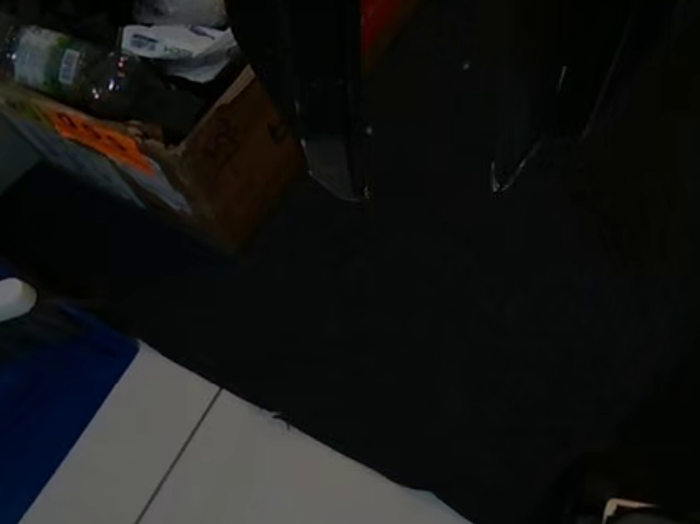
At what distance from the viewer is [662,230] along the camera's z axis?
2.175 feet

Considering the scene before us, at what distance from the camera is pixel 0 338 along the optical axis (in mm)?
643

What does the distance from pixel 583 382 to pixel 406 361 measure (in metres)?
0.17

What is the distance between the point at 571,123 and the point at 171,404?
61.9cm

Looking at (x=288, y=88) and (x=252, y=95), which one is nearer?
(x=288, y=88)

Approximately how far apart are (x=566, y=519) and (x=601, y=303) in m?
0.21

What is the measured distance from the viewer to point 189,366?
0.66m

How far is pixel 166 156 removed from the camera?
1.820ft

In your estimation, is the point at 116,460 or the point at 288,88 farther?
the point at 116,460

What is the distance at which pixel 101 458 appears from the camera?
63.1 cm

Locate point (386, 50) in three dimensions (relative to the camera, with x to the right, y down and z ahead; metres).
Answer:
(0.045, -0.264, 0.819)

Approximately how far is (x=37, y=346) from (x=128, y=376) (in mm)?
98

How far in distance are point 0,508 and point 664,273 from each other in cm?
67.4

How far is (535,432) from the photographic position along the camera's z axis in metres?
0.59

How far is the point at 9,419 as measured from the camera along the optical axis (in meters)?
0.66

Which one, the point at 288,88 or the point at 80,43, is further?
the point at 80,43

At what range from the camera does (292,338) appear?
2.173 ft

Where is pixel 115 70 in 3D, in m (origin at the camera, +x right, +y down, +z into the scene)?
(-0.216, -0.177, 0.612)

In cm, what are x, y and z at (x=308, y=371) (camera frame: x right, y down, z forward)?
(-4.0, 10.7, 64.5)

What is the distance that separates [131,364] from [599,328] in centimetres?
46.5

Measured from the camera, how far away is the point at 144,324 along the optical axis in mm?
688
